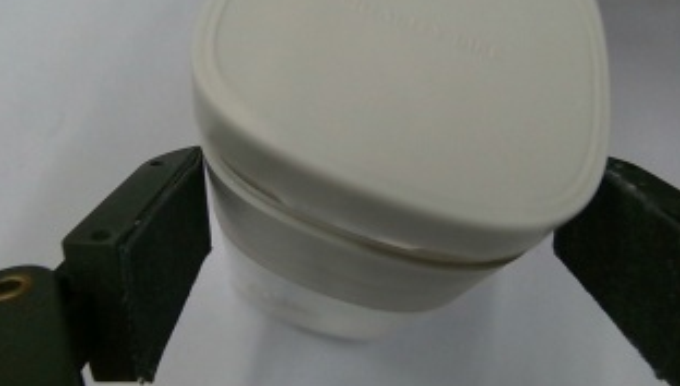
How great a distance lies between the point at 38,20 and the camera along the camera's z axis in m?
0.21

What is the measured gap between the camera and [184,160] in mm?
94

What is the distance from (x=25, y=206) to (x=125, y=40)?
85mm

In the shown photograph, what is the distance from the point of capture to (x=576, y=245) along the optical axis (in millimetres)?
96

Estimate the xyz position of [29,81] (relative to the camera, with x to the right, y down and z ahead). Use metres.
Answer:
(-0.133, -0.048, 0.198)

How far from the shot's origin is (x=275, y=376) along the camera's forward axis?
0.17 metres

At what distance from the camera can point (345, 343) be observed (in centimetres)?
17.5

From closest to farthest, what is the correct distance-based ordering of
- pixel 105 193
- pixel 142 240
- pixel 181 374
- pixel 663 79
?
1. pixel 142 240
2. pixel 181 374
3. pixel 105 193
4. pixel 663 79

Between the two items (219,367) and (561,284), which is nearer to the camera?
(219,367)

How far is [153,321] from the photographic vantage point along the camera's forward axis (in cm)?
7.7

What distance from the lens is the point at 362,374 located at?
0.17 meters

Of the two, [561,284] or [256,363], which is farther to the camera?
[561,284]

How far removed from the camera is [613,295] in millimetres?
87

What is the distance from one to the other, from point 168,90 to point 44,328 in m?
0.16

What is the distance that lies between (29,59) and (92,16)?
0.112ft

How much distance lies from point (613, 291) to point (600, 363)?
0.12 m

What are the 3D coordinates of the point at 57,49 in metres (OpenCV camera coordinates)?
(-0.126, -0.064, 0.206)
